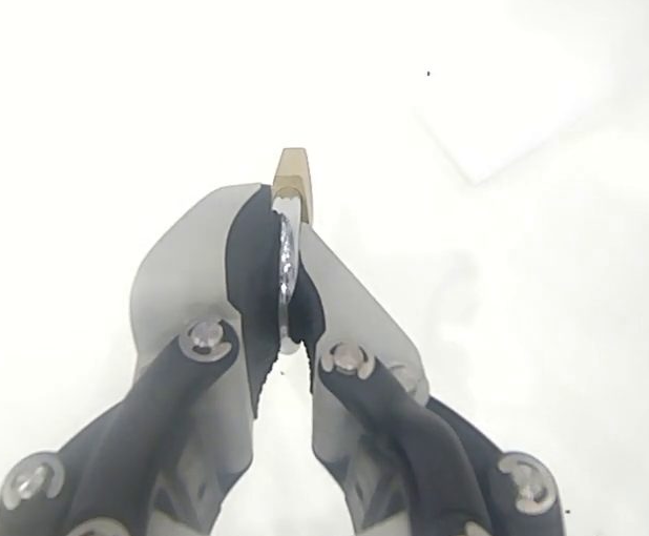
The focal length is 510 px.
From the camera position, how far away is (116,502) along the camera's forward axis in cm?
6.7

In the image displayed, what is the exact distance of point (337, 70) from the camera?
25.7 centimetres

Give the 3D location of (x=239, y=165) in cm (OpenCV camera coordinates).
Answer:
(-4.4, -5.4, 26.0)

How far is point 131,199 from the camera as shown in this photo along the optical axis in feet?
0.868

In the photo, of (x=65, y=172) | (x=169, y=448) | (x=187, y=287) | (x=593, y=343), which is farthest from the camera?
(x=65, y=172)

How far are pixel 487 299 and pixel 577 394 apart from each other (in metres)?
0.059

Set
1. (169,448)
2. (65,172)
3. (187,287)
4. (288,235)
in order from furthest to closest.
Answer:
(65,172) > (288,235) > (187,287) > (169,448)

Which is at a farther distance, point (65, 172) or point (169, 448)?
point (65, 172)

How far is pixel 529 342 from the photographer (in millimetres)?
246

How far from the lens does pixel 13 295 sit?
26.9 centimetres

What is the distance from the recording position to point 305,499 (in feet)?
0.826

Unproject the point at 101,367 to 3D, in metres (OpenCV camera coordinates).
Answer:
(-0.119, 0.053, 0.263)

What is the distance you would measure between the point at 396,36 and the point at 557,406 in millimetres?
197

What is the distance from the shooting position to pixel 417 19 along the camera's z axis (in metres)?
0.254

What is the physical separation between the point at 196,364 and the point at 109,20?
0.260 metres

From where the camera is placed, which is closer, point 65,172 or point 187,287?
point 187,287

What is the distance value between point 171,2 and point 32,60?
0.091 meters

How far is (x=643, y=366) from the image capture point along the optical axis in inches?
9.51

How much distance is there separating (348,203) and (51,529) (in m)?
0.205

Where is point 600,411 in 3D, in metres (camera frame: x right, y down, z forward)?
(0.127, 0.066, 0.243)

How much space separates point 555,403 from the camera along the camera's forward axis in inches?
9.62

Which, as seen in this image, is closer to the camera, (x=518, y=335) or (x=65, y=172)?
(x=518, y=335)

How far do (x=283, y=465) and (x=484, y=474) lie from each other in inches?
7.47
